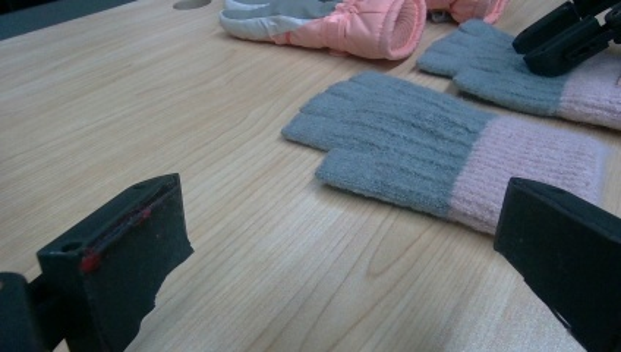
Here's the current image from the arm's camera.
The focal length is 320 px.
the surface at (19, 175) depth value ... 18.8 centimetres
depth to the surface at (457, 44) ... 25.5 centimetres
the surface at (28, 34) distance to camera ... 36.5 centimetres
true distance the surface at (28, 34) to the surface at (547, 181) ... 51.2 centimetres
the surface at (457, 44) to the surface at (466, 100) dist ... 6.5 centimetres
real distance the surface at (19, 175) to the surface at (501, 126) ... 27.8 centimetres
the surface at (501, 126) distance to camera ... 16.9 centimetres
